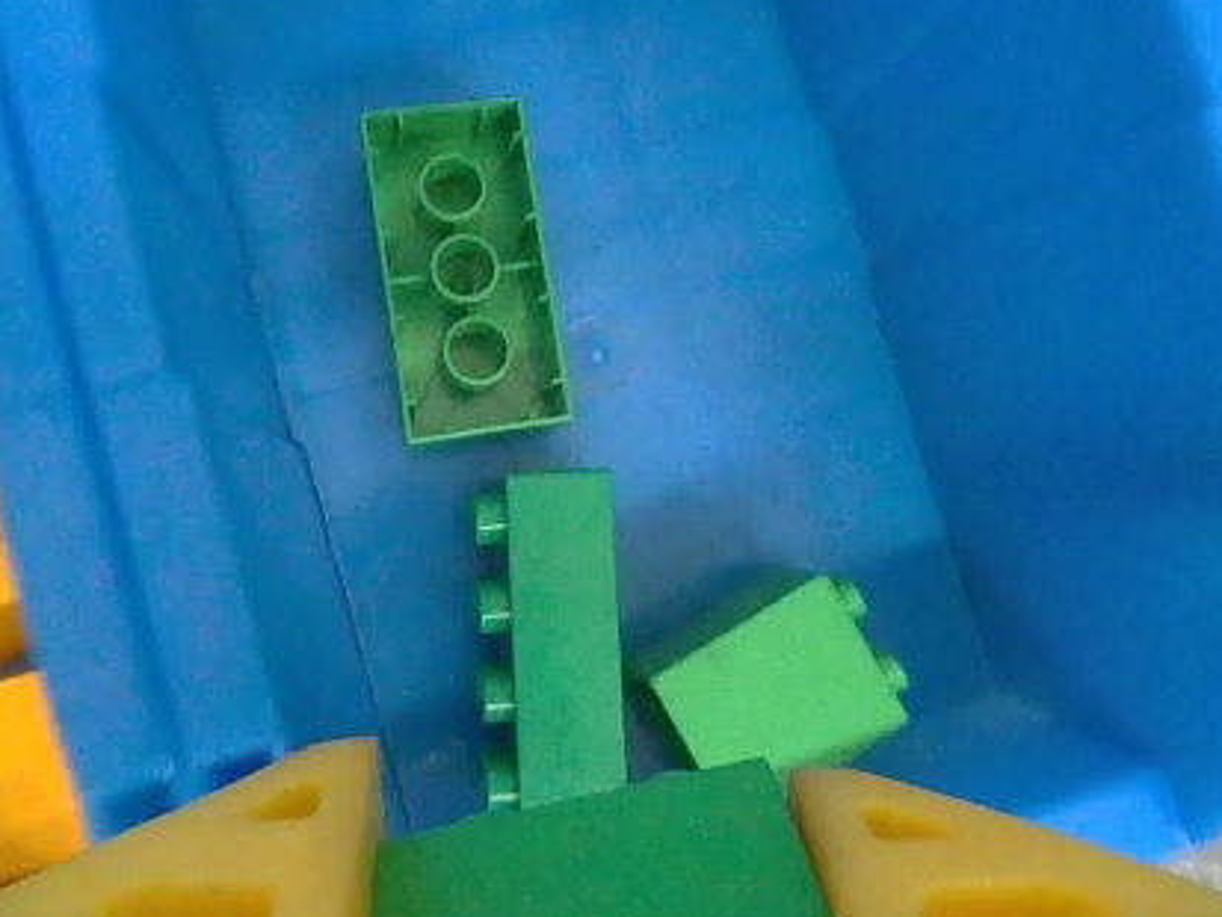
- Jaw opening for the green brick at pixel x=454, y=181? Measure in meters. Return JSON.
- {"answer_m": 0.031}
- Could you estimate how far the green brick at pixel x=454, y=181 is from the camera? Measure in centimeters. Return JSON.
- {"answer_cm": 22.9}
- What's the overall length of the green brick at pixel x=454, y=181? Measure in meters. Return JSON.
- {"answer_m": 0.063}
